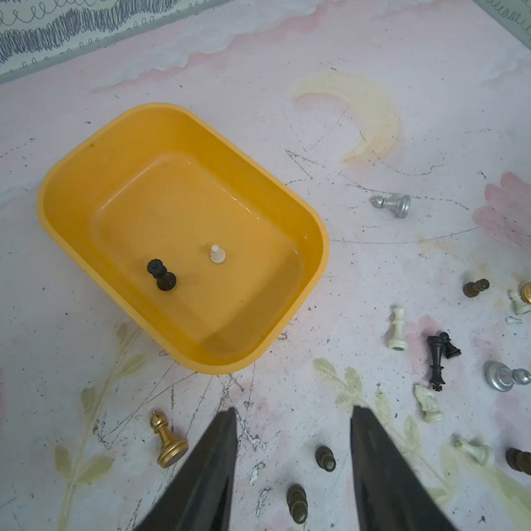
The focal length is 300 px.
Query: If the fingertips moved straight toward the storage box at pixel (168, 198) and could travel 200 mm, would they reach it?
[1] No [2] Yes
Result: [1]
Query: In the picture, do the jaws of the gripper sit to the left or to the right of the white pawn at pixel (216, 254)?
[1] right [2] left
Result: [1]
